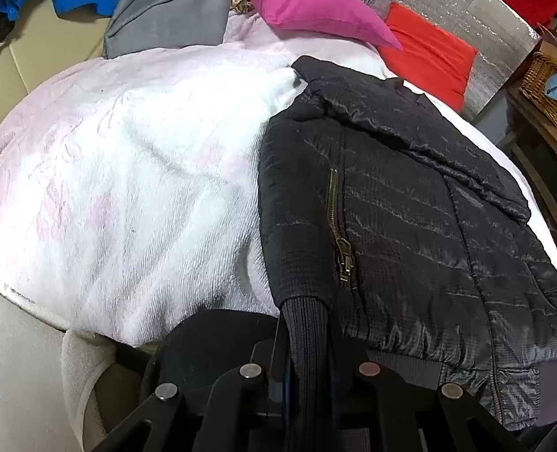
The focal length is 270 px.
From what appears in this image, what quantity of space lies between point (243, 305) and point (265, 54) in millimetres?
537

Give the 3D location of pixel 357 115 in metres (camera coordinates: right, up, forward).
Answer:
(0.095, 0.140, 0.308)

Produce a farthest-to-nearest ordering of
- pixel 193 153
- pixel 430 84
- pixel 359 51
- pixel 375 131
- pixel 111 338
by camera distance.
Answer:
1. pixel 430 84
2. pixel 359 51
3. pixel 375 131
4. pixel 193 153
5. pixel 111 338

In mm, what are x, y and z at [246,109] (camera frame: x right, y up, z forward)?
(-40, 140, 302)

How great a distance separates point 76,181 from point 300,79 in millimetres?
357

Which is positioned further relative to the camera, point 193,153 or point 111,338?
point 193,153

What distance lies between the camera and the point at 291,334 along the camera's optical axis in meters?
0.09

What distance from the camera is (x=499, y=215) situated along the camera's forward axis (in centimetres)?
32.4

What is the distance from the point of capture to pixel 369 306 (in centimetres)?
16.5

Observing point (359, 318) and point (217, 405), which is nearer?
point (217, 405)

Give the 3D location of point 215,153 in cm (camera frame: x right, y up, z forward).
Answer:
(-6.1, 6.9, 24.8)

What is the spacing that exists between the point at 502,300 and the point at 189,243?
284 millimetres

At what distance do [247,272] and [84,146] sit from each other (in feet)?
0.75

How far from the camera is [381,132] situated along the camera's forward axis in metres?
0.31

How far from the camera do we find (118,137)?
0.24 meters

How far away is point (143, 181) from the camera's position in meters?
0.22

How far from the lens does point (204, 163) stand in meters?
0.24

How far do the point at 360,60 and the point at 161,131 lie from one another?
54.5cm

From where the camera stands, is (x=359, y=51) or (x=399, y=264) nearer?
(x=399, y=264)

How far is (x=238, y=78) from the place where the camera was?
0.37 m

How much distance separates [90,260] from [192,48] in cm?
45.1

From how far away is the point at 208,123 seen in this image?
0.28m

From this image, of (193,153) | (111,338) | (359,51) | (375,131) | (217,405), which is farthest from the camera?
(359,51)
